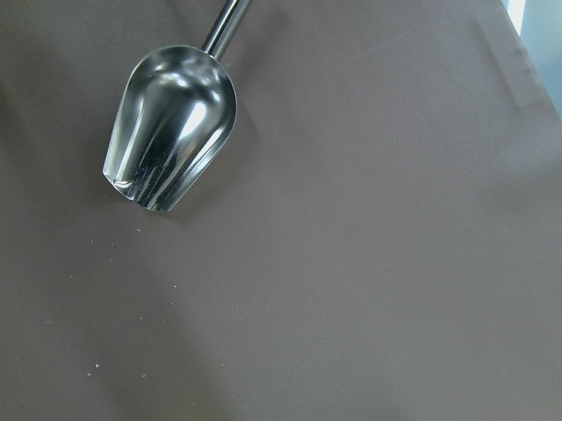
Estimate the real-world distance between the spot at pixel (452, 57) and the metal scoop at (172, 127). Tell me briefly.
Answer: Roughly 276 mm in a straight line.
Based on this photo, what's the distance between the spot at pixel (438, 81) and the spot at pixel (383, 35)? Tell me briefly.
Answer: Close to 70 mm.
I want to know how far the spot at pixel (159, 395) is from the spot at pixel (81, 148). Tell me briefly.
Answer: About 242 mm.
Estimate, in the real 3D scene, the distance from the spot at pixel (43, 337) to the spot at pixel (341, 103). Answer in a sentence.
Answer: My estimate is 355 mm.
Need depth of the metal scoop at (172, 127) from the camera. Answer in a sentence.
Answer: The camera is 356 mm from the metal scoop at (172, 127).
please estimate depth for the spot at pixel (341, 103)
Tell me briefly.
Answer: Maybe 390 mm.
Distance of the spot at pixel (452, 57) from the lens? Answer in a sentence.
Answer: I'd say 395 mm.
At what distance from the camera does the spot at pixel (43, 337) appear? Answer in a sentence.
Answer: Its depth is about 376 mm.
